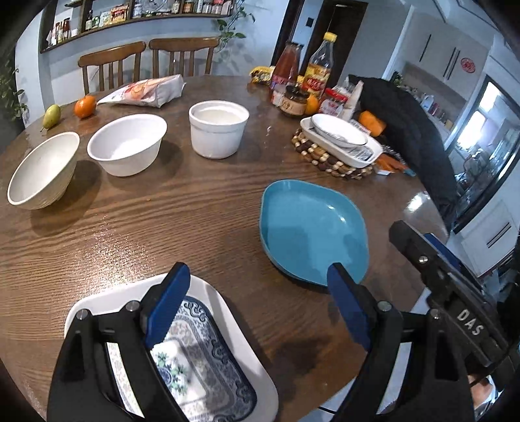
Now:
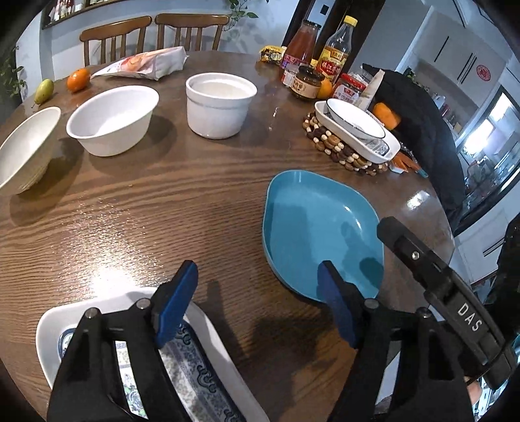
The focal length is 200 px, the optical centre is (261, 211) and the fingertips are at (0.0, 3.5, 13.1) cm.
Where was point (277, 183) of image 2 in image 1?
[269, 192]
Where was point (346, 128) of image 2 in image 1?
[330, 139]
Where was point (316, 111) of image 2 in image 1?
[302, 127]
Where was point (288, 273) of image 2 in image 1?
[284, 263]
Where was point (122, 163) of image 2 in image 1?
[138, 182]
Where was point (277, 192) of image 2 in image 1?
[270, 199]
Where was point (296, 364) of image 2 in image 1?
[299, 340]
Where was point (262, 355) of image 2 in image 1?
[267, 331]
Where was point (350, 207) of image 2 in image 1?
[337, 208]
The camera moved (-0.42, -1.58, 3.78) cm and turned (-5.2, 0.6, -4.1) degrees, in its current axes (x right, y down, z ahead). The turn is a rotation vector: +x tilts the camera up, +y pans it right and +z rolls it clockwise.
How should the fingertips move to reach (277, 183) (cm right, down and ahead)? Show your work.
Same point in image 1: (269, 192)
Lens distortion: small
With the camera's turn undone = (269, 192) rotated by (5.2, -0.6, 4.1) degrees = (269, 174)
Shift in y = 174 - 183 = -9 px, too small to triangulate
Depth by eye ≈ 18.7 cm
Right of the camera = (x - centre x) · depth / focal length = (277 - 261) · 18.7 / 200 = 1.5 cm
Down from the camera = (y - centre y) · depth / focal length = (183 - 211) · 18.7 / 200 = -2.6 cm
From the fingertips = (right, down, depth) - fingertips = (1.5, -2.6, 18.7) - (0.0, 3.5, 13.1) = (1.5, -6.1, 5.6) cm
Would the fingertips close on that exact spot? no
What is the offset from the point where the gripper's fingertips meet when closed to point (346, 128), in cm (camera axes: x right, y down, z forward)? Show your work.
Same point in image 1: (330, 139)
Lens distortion: too large to triangulate
Depth by eye ≈ 25.3 cm
Right of the camera ≈ 12.4 cm
Down from the camera ≈ -12.2 cm
From the fingertips = (right, down, depth) - fingertips = (12.4, -12.2, 25.3) - (0.0, 3.5, 13.1) = (12.4, -15.7, 12.2) cm
Would the fingertips close on that exact spot? no
